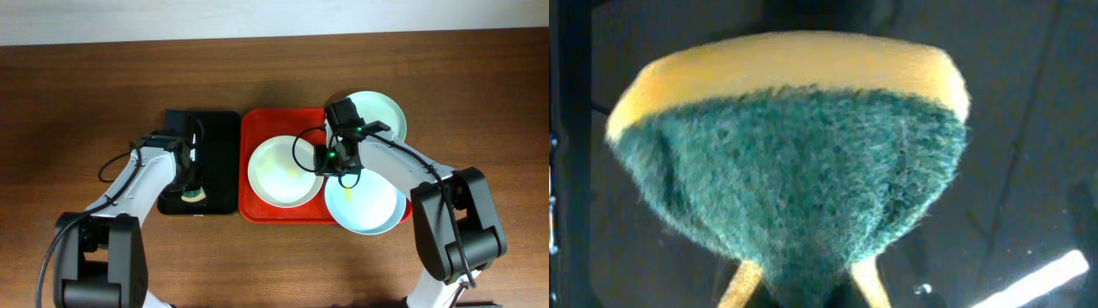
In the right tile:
Measured from the camera, the spot at pixel (977,254) is 13 centimetres away.
The estimated depth of the sponge @ (790,152) from the camera is 6 centimetres.
Of the spot at pixel (791,121) and the spot at pixel (982,234), the one with the larger depth is the spot at pixel (982,234).
